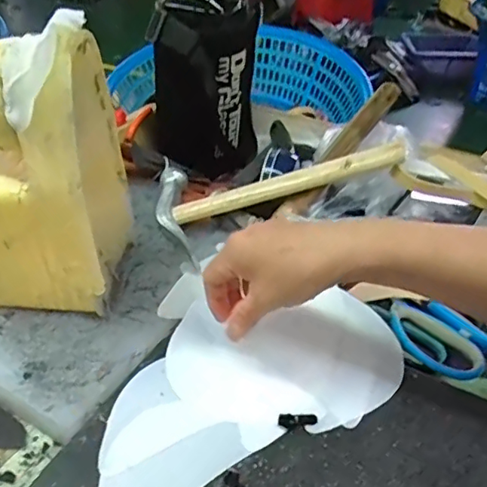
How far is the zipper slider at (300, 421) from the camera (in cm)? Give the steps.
Edge pixels: (277, 422), (317, 422)
Actual size parallel to the image plane ≈ 2.8 cm
Size in pixels = 317 - 277 = 40 px
Focal length ≈ 540 px
Distance = focal length · actual size / size in pixels = 540 · 2.8 / 40 = 37.8 cm
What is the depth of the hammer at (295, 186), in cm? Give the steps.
Edge pixels: (189, 258), (402, 142)
Actual size parallel to the image plane ≈ 23.1 cm
Size in pixels = √((402 - 189)² + (258 - 142)²) = 243 px
Distance = focal length · actual size / size in pixels = 540 · 23.1 / 243 = 51.3 cm
